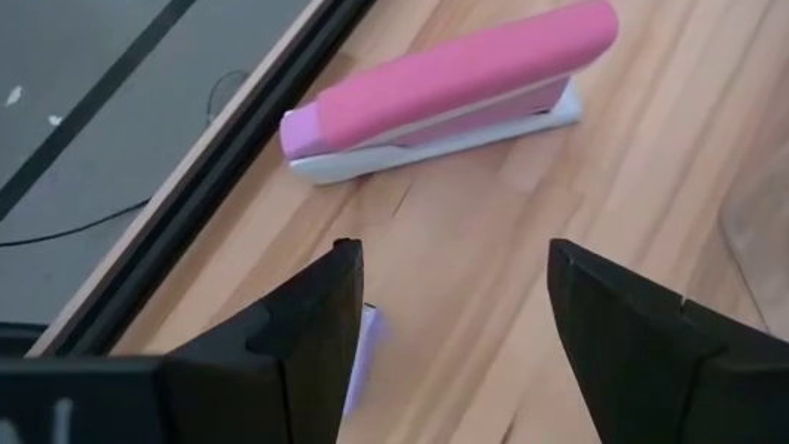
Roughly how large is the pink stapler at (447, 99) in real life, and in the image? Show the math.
True span ≈ 16.1 cm
Endpoints: (282, 148), (599, 55)
Span in the image = sqrt((599 - 282)^2 + (148 - 55)^2) = 330 px
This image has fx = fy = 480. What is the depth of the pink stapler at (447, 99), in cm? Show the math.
Depth = focal length * true span / span in the image = 480 * 16.1 / 330 = 23.4 cm
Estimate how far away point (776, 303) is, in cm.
24.0
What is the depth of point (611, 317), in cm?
7.9
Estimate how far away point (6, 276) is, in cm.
119.3
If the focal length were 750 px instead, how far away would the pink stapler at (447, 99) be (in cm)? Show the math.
Depth = focal length * true span / span in the image = 750 * 16.1 / 330 = 36.6 cm
